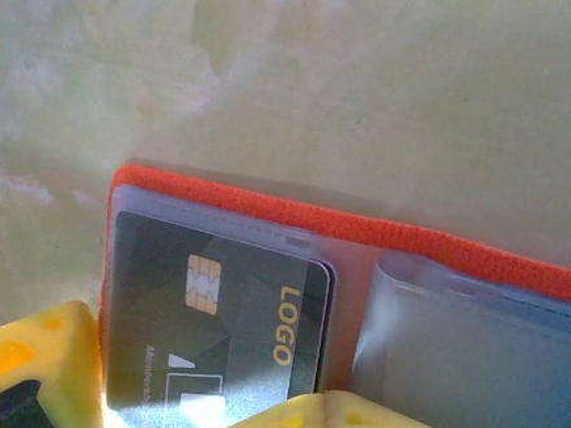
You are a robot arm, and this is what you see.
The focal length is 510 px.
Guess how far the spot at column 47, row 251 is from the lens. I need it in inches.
About 5.6 inches.
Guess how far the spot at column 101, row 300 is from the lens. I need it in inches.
About 5.0 inches.
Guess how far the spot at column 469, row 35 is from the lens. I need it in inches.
About 3.2 inches.
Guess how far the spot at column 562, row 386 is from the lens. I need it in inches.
About 3.0 inches.
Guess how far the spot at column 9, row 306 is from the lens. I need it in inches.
About 6.1 inches.
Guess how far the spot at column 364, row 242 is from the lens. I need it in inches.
About 3.6 inches.
